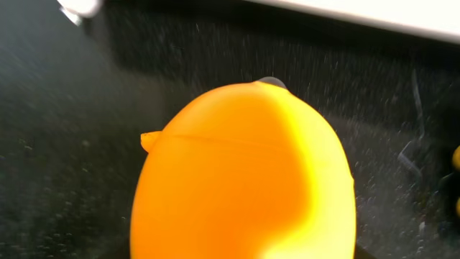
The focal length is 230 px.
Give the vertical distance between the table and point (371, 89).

Its height is 0.0 cm.

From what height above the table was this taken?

The camera is at 20.7 cm.

